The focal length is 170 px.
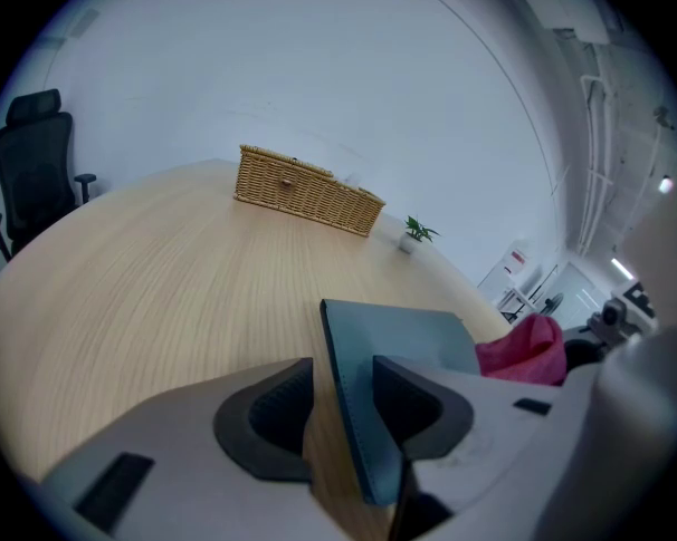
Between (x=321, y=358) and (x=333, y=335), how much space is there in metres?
0.021

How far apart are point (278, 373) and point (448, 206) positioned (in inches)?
52.05

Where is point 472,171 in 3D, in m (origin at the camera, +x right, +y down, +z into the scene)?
(0.915, -0.687, 0.876)

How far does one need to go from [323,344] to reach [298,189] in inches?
11.11

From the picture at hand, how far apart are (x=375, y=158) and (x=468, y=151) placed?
2.217ft

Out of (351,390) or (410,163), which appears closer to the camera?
(351,390)

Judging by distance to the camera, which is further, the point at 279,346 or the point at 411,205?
the point at 411,205

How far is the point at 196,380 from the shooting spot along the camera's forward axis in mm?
71

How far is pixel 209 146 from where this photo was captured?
0.580 metres

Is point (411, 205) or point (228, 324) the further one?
point (411, 205)

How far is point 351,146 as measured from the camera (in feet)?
2.392

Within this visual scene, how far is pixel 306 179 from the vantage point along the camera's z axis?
0.291m

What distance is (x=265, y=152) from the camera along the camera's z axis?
24.6cm

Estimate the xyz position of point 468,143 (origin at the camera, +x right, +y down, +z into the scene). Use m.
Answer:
(0.833, -0.822, 0.763)

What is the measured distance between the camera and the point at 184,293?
11.0 centimetres

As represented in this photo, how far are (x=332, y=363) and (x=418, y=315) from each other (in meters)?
0.139

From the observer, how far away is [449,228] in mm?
1107

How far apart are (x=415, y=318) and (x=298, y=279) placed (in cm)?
14.9

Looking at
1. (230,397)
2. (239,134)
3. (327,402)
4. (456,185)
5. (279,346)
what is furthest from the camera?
(456,185)

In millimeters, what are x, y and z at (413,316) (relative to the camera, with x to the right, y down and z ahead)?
(95, 58, 197)

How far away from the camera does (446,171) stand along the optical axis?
2.823 ft

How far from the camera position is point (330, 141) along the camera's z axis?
69.8cm

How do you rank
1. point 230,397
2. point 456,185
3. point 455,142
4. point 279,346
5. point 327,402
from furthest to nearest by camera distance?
point 456,185
point 455,142
point 279,346
point 327,402
point 230,397
